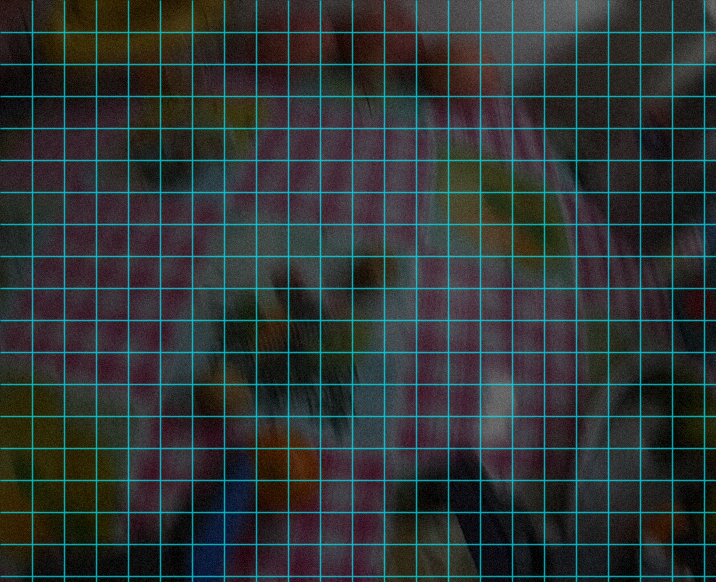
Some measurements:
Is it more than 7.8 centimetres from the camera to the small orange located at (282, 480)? Yes
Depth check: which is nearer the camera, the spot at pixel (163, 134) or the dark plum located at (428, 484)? Going with the dark plum located at (428, 484).
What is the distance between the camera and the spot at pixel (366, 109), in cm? Depth: 30.6 centimetres.
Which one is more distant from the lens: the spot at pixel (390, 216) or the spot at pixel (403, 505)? The farther one is the spot at pixel (390, 216).
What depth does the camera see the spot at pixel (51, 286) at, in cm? The spot at pixel (51, 286) sits about 18.9 centimetres away.
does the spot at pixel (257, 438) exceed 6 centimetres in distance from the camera Yes
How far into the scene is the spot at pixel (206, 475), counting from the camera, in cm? Depth: 15.9 centimetres.
